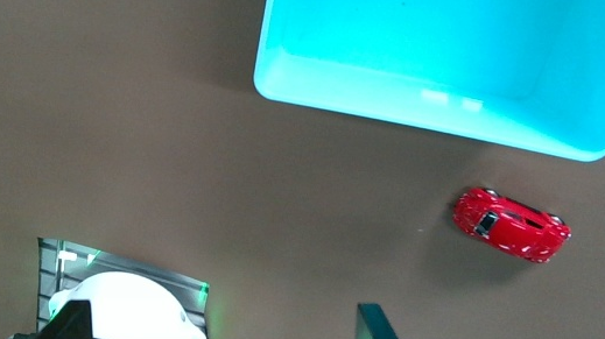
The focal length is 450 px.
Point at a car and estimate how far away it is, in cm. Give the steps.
Location: (518, 228)
Edges: (455, 203), (561, 246)
Size in the image = √((561 - 455)² + (246 - 203)²) = 114 px
Actual size ≈ 10.0 cm
Depth = focal length × actual size / size in the image = 450 × 10.0 / 114 = 39.5 cm
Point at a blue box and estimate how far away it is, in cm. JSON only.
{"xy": [445, 0], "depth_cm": 36.0}
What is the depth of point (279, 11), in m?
0.32
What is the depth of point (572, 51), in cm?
34.4
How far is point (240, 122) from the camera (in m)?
0.42
